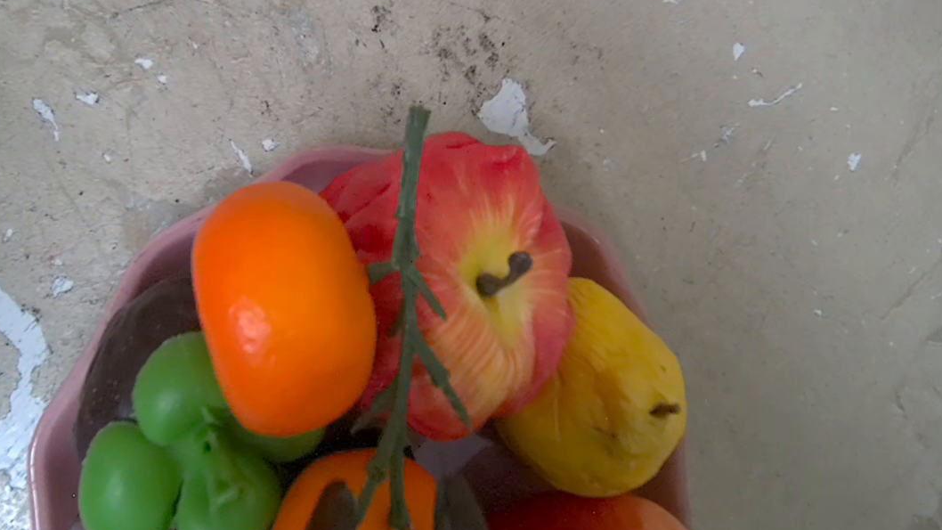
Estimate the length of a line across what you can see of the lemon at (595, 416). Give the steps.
True span ≈ 4.8 cm
Opposite edges: (558, 488), (644, 325)
Span in pixels = √((644 − 558)² + (488 − 325)²) = 184 px
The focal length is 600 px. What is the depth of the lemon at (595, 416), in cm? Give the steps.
Depth = focal length × true span / span in pixels = 600 × 4.8 / 184 = 15.7 cm
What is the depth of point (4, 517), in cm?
17.0
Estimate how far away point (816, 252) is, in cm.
25.3
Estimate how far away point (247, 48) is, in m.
0.20
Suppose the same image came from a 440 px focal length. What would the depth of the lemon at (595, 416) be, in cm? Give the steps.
Depth = focal length × true span / span in pixels = 440 × 4.8 / 184 = 11.5 cm
